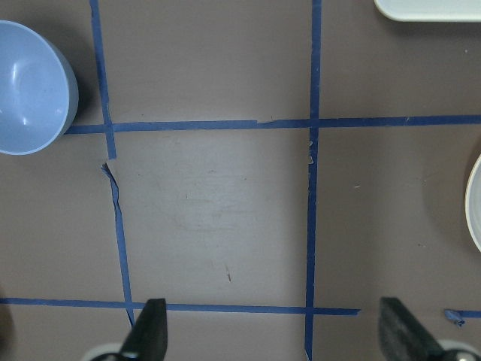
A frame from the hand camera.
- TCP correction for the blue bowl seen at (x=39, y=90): left by 249 millimeters, up by 135 millimeters
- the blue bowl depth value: 402 millimeters
